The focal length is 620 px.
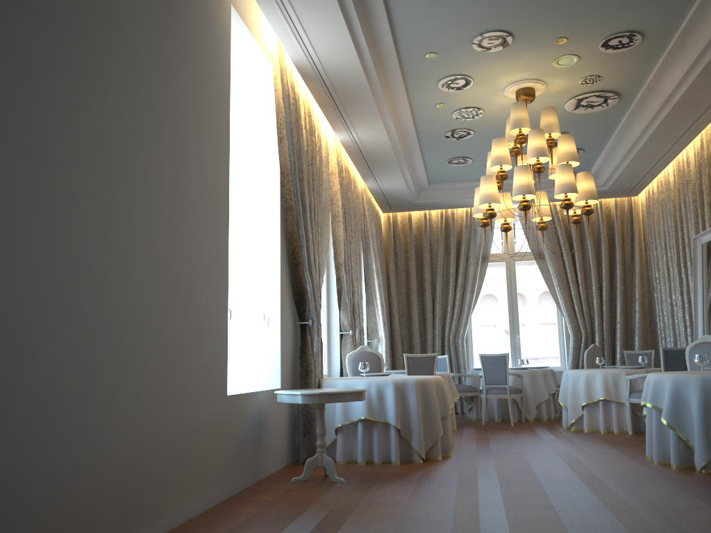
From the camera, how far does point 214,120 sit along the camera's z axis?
4.78 m

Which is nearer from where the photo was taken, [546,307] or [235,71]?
[235,71]

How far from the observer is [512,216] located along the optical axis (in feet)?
25.7

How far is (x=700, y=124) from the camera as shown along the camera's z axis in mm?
8263

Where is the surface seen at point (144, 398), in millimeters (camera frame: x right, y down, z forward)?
(-1220, 760, 3554)

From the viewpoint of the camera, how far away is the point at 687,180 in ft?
30.7

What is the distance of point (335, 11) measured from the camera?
5425 mm

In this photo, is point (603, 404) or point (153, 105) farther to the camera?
point (603, 404)

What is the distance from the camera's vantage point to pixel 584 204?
7.26 m

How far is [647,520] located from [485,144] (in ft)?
22.2

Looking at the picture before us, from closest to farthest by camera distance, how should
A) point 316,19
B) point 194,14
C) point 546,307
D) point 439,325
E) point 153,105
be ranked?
point 153,105, point 194,14, point 316,19, point 439,325, point 546,307

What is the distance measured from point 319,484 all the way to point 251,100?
13.1ft

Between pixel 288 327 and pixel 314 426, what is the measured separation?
1.05 metres

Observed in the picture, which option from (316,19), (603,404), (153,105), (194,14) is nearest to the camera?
(153,105)

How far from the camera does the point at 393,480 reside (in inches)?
206

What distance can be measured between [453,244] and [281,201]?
6549 mm

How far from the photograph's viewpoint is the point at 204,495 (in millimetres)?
4270

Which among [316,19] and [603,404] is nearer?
[316,19]

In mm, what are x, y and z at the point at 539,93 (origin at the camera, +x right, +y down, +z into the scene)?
(2304, -2165, 7696)

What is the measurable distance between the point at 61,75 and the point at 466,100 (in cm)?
588

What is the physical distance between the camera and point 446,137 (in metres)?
9.17

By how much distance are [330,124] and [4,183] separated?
18.8 ft

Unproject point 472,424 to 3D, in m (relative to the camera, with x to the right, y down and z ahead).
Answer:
(1.86, 2.51, 9.77)
